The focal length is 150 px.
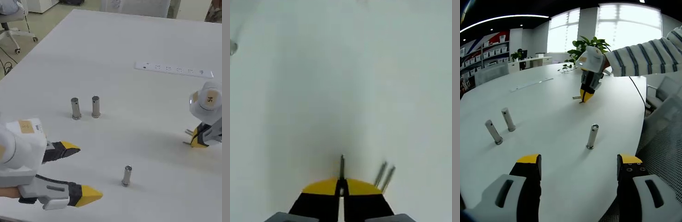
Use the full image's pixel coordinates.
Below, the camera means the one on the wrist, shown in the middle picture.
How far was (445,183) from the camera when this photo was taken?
0.127 metres

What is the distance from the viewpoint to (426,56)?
0.543 ft

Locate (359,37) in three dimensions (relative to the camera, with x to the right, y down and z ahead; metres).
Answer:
(0.022, -0.088, 0.159)

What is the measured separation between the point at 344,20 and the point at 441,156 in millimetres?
205

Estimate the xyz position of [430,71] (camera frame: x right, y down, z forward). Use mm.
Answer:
(115, -52, 160)

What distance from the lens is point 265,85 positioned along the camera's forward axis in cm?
13.5

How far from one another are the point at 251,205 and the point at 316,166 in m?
0.084

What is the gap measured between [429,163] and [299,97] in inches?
5.98

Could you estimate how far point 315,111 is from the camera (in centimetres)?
13.3

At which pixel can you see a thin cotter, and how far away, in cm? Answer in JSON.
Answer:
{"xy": [341, 165], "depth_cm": 12.3}

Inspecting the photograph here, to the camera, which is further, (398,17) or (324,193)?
(398,17)

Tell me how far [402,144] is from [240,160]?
162 millimetres

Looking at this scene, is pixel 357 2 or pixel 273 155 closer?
pixel 273 155

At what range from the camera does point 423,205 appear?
4.70 inches

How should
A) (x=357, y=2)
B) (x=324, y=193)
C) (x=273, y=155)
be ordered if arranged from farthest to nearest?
1. (x=357, y=2)
2. (x=273, y=155)
3. (x=324, y=193)

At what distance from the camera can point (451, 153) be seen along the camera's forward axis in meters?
0.136

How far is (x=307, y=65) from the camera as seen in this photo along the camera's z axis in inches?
5.67

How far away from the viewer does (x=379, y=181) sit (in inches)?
4.82

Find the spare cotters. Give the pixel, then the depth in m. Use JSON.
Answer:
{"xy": [380, 175], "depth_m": 0.124}
